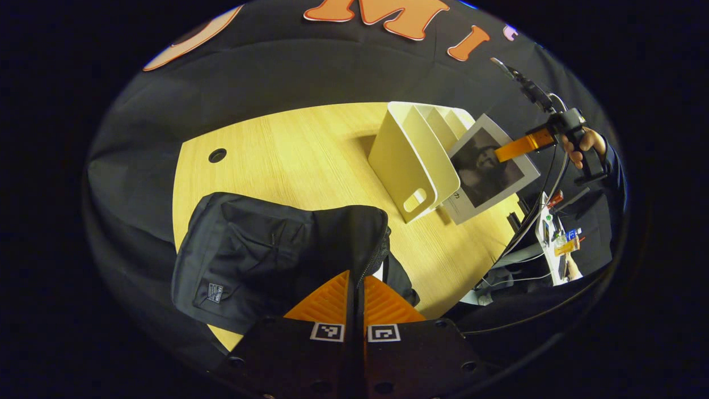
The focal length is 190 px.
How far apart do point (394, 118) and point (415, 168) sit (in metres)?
0.123

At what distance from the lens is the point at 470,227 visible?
45.8cm

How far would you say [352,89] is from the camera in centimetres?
54.0

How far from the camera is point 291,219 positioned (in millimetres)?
323

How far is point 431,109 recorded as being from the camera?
1.331ft

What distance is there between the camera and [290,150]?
460mm

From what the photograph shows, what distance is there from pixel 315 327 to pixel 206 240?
306 mm

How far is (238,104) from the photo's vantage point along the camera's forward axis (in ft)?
1.325

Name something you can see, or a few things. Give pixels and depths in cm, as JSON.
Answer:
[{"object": "black schoolbag", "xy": [247, 252], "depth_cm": 26.2}, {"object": "wooden table", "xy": [287, 150], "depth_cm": 45.8}]

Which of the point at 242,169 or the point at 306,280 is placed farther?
the point at 242,169

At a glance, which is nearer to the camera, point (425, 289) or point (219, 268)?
point (219, 268)

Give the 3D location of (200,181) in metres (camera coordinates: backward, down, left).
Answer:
(-0.363, -0.061, 0.423)

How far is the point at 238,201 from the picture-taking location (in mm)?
305

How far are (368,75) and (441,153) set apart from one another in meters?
0.419

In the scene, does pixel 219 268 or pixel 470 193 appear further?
pixel 470 193

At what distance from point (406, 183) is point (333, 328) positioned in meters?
0.348

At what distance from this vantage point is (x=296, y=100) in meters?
0.506

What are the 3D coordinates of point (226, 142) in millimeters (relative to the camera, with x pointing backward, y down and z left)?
(-439, -207, 398)
